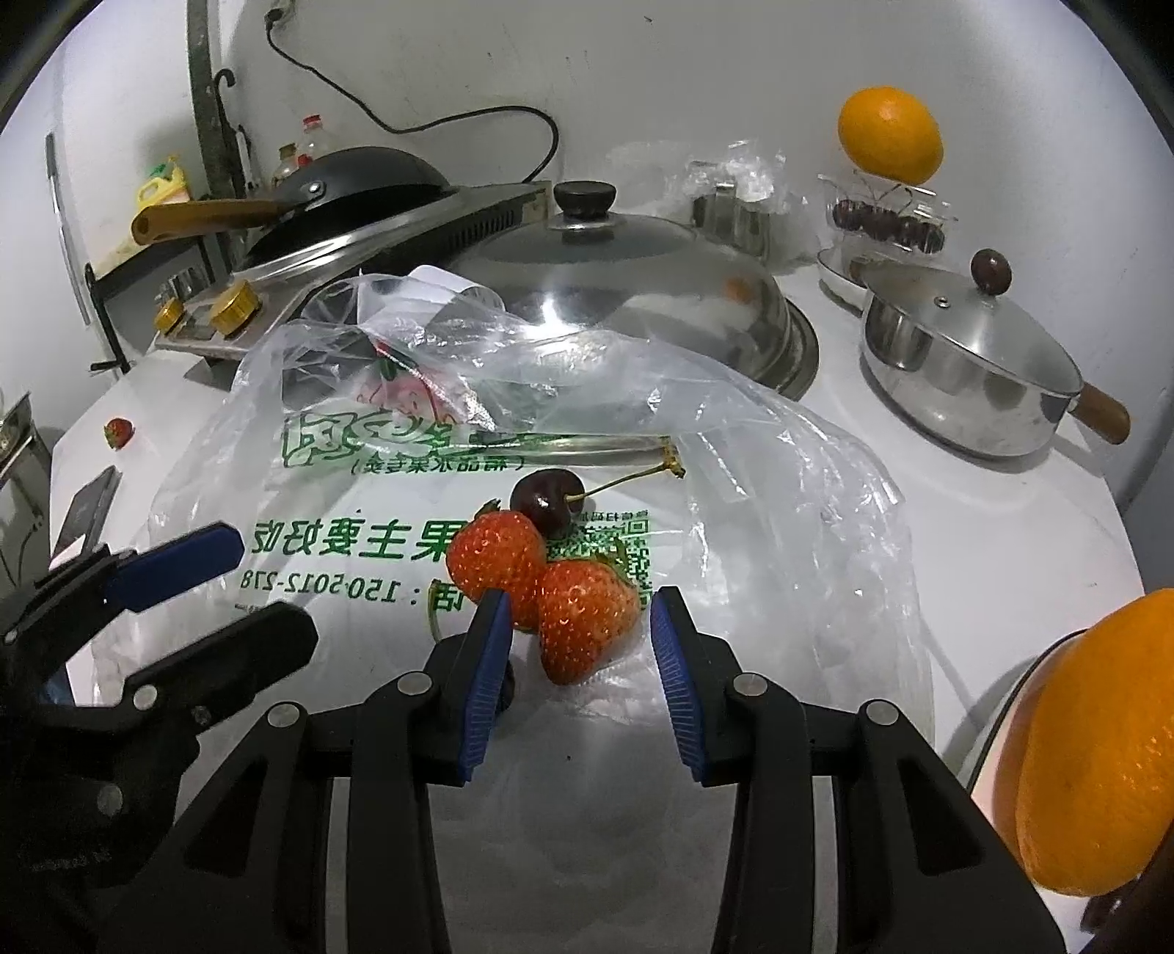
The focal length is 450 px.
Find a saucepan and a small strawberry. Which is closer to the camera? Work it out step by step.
Saucepan: pixel (927, 343), depth ≈ 17.1 cm
Small strawberry: pixel (588, 604), depth ≈ 12.4 cm
Compare the depths: 12.4 < 17.1
Answer: small strawberry
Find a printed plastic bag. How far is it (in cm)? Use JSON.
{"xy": [580, 839], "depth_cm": 9.6}
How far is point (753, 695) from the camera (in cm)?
7.3
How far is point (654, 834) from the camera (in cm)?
9.6
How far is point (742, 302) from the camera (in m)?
0.24
